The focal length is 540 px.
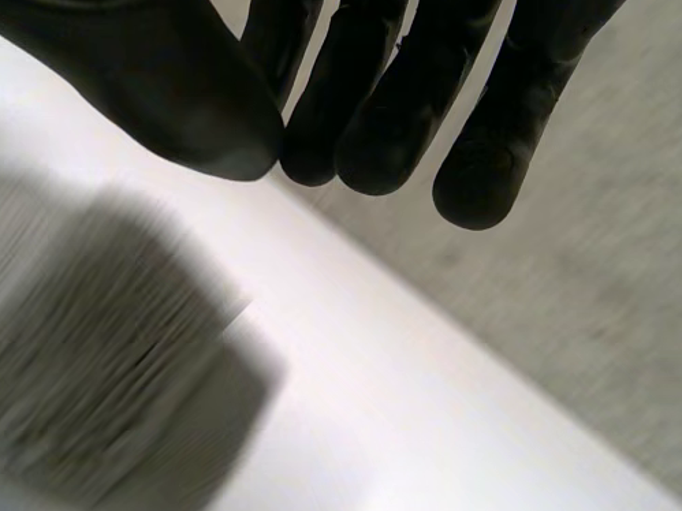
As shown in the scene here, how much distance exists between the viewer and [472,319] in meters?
0.744

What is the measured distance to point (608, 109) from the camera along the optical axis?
2.137 ft

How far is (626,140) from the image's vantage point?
2.125ft

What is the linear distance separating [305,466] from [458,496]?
0.137m

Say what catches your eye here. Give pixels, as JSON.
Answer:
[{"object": "towel", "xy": [77, 357]}]

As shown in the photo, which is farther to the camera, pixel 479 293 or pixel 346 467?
pixel 479 293

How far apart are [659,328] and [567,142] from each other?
244 mm

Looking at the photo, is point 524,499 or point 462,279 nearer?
point 524,499

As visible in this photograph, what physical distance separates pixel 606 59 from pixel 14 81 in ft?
2.346

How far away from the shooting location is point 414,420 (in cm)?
47.1

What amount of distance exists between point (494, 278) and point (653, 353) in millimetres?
199

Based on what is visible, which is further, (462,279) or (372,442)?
(462,279)

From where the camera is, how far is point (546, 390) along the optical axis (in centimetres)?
71.7

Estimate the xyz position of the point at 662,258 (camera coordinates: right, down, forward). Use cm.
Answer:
(37.3, 0.3, 65.0)

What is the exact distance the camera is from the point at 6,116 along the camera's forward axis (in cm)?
54.6

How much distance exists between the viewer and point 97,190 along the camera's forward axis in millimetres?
521

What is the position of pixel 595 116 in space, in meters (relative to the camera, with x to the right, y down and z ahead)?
(0.305, -0.167, 0.657)

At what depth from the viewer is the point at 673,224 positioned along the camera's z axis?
25.24 inches
